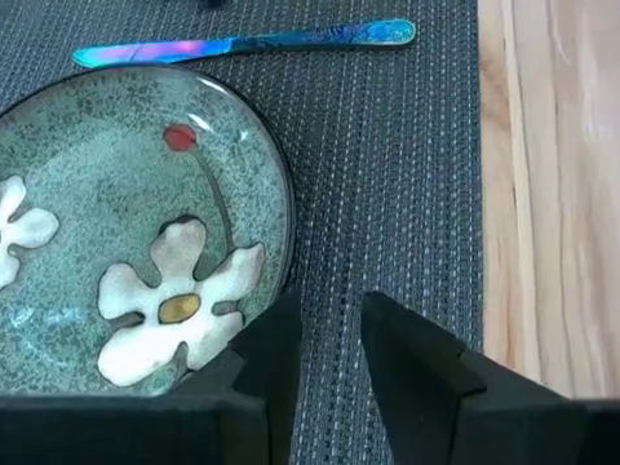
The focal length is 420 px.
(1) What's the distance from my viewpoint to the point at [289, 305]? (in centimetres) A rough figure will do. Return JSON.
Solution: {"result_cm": 10}
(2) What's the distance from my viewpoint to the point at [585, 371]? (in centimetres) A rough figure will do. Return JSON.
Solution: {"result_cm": 18}
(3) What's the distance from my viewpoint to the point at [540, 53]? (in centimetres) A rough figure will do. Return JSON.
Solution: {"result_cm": 24}
